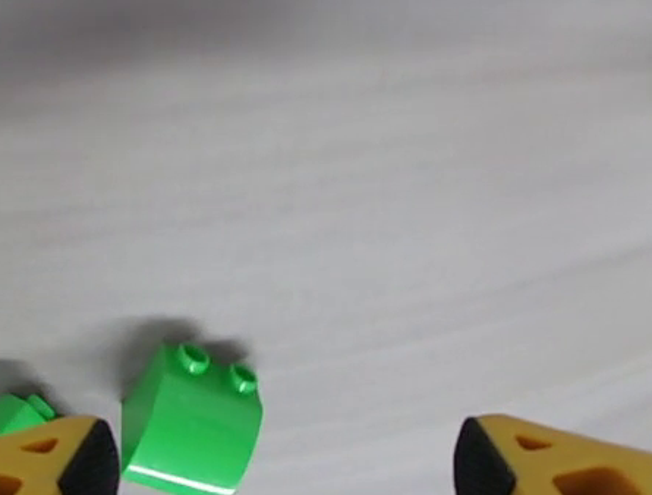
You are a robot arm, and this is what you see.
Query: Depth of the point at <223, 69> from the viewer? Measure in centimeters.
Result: 14.1
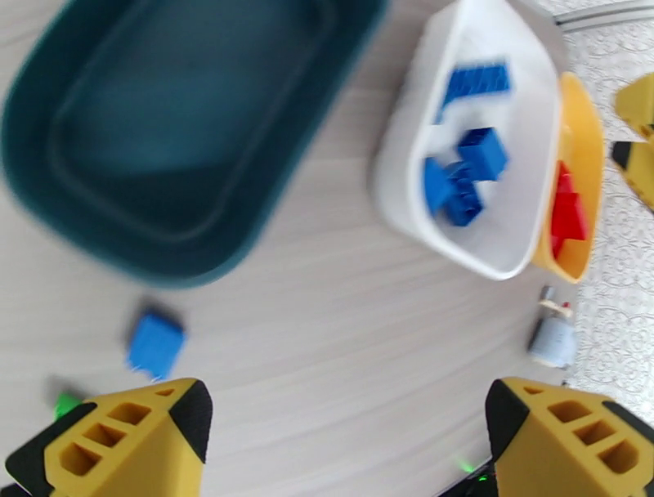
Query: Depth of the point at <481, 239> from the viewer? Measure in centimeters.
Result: 31.1
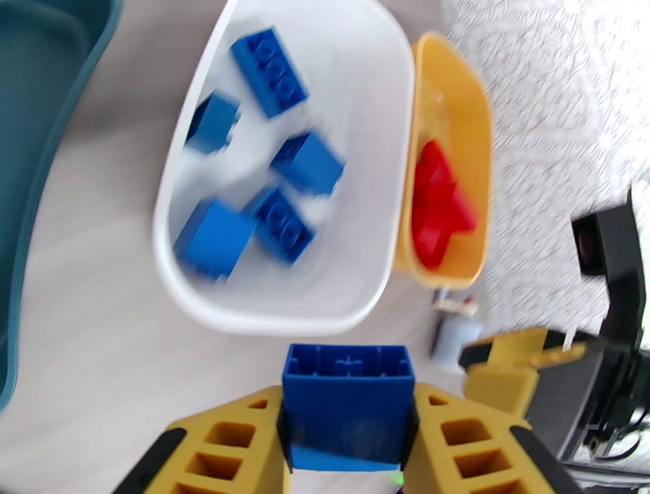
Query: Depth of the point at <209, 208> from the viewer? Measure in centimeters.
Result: 18.2
